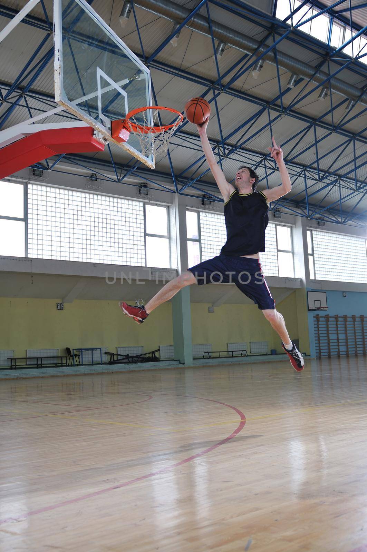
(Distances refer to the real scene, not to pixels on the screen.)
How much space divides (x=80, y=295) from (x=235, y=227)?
53.6 ft

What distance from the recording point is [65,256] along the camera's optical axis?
18266 mm

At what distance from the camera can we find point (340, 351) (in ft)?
87.9

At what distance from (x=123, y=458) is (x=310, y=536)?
1660mm

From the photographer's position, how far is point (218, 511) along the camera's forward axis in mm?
2002

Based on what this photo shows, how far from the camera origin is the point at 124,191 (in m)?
20.1

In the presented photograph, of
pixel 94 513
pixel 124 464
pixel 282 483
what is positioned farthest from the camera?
pixel 124 464

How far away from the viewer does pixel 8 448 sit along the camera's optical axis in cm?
361

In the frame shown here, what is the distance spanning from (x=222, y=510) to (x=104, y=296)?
1918 centimetres

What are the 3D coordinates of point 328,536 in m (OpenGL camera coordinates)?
(0.51, -0.92, -1.70)

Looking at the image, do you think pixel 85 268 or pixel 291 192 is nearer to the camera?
pixel 85 268

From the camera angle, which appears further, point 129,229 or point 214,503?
point 129,229

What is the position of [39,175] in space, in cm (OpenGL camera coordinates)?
(-527, 368, -1764)

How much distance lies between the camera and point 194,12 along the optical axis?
12.9m

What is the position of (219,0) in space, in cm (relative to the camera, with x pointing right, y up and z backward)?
(99, 753, -1315)

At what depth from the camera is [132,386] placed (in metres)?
10.7

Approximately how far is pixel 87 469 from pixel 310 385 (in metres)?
6.74

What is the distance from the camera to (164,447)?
3.46 metres

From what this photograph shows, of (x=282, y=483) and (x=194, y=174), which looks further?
(x=194, y=174)

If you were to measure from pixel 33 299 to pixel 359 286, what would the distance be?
18.8 m

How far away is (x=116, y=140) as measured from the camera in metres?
7.82

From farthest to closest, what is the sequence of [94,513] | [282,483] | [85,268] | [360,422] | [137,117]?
[85,268], [137,117], [360,422], [282,483], [94,513]

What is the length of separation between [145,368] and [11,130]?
45.7 ft
